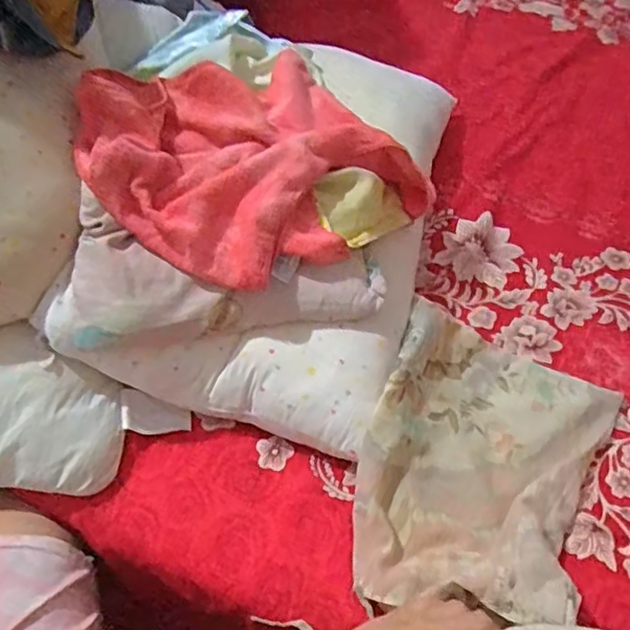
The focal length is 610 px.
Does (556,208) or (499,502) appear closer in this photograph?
(499,502)

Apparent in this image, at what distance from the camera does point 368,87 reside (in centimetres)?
84.4

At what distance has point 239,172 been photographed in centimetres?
61.2

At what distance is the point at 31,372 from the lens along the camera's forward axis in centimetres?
61.1

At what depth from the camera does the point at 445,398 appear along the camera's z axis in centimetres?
69.8

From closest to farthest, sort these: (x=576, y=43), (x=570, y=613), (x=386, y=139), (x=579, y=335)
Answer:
(x=570, y=613) < (x=386, y=139) < (x=579, y=335) < (x=576, y=43)

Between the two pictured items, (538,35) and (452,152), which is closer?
(452,152)

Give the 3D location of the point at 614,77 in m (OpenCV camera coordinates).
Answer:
(0.535, -0.423, 1.094)

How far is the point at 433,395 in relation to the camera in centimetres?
69.4

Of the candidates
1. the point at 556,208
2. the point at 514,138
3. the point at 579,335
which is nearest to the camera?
the point at 579,335

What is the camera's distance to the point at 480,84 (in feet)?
3.505

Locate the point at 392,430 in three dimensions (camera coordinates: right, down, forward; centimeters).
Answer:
(7.9, 11.7, 62.2)

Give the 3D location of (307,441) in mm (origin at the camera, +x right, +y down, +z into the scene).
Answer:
(-8, 132, 643)

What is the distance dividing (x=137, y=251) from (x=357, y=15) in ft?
2.589

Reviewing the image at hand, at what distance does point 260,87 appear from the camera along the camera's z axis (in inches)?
30.77

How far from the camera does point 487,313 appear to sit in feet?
2.595

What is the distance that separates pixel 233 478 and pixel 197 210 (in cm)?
28.0

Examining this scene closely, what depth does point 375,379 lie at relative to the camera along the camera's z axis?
645 mm

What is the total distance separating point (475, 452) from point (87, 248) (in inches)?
17.95

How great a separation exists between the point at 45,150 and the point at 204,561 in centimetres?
42.9

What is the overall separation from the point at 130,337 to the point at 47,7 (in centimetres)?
30.6

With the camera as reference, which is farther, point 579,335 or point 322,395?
point 579,335

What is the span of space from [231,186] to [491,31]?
814 millimetres
